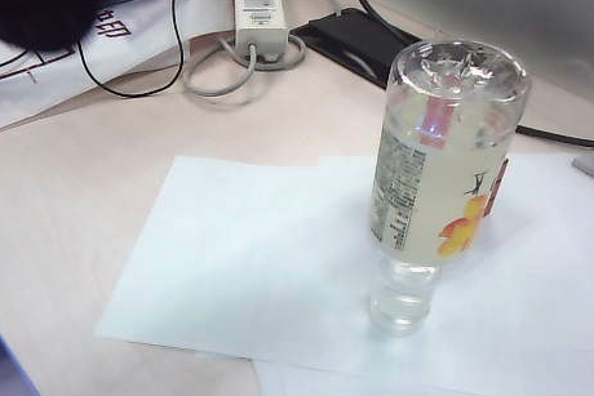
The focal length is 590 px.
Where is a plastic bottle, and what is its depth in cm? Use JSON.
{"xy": [439, 168], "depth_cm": 29.1}
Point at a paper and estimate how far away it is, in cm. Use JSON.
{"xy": [257, 259], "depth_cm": 47.0}
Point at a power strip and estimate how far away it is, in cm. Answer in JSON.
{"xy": [262, 9], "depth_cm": 67.3}
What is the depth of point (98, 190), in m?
0.53
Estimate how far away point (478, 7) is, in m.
0.68
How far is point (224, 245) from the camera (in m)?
0.48
